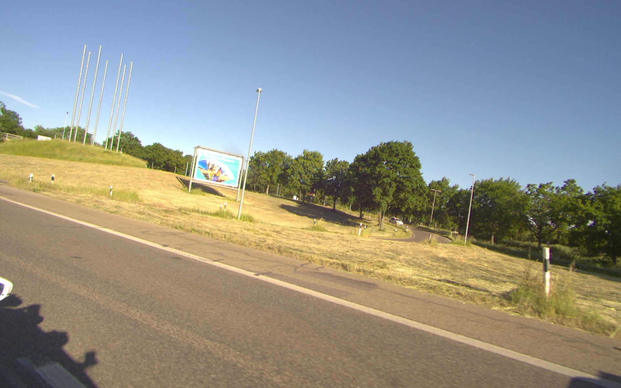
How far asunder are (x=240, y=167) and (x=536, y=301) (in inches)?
2143

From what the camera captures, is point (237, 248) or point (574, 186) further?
point (574, 186)

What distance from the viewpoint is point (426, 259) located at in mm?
18823

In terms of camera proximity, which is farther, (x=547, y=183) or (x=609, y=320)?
(x=547, y=183)

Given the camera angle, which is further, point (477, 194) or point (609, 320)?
point (477, 194)

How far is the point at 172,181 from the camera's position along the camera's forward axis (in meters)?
56.9

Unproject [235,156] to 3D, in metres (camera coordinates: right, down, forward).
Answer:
(-13.60, -7.92, 56.81)

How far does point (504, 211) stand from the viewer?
2059 inches

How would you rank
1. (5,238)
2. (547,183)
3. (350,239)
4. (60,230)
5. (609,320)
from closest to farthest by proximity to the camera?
(609,320) < (5,238) < (60,230) < (350,239) < (547,183)

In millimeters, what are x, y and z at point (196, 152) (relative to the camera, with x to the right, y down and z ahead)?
(-19451, -8200, 53809)

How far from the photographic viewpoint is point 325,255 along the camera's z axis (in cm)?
963

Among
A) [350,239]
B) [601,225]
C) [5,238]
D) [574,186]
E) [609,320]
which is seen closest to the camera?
[609,320]

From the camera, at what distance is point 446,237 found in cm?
5387

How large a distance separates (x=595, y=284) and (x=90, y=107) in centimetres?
7616

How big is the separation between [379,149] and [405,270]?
43.1 m

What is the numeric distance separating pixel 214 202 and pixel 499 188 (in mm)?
53192

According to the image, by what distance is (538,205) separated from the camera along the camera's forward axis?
49.5m

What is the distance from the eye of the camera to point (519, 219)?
2011 inches

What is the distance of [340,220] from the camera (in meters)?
62.9

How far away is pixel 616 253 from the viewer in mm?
42015

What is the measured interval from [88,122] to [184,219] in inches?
2353

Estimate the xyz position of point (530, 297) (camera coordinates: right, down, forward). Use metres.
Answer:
(4.24, 1.77, 6.19)

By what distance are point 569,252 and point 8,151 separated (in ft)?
340
